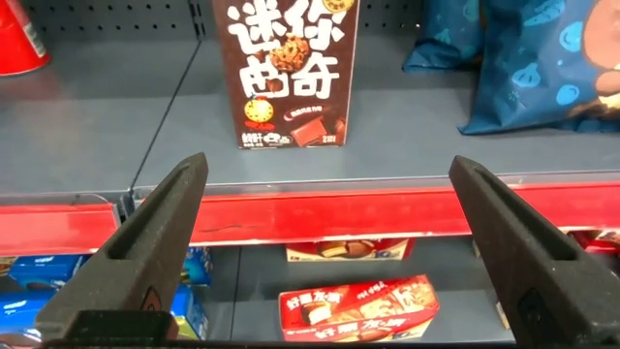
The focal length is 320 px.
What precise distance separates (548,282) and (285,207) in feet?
0.606

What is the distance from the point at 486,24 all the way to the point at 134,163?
37.0cm

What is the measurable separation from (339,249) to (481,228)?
21.09 inches

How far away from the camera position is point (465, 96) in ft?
1.113

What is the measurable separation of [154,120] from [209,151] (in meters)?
0.080

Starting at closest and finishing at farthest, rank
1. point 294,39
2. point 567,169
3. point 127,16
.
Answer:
1. point 294,39
2. point 567,169
3. point 127,16

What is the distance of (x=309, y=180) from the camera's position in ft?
0.799

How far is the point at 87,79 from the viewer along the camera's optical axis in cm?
36.5

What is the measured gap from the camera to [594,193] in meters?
0.250

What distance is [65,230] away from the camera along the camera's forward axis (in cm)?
24.0

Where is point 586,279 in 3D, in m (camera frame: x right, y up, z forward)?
(0.063, -0.024, 0.071)

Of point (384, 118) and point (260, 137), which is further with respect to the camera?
point (384, 118)

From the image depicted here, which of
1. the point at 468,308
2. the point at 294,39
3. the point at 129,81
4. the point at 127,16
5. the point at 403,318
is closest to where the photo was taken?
the point at 294,39

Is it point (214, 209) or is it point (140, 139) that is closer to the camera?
point (214, 209)

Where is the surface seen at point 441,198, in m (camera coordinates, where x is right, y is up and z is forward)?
(0.103, -0.019, 0.247)

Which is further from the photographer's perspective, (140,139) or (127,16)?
(127,16)

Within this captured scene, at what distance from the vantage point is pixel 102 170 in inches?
10.16

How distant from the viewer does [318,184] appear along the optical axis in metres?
0.243

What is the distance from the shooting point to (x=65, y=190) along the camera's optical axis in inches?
9.43

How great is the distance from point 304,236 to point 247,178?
2.57 inches

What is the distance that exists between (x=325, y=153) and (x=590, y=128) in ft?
0.795

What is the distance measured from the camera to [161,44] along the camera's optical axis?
1.444ft

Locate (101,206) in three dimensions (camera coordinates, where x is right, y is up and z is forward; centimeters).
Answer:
(-15.6, -2.5, 23.6)
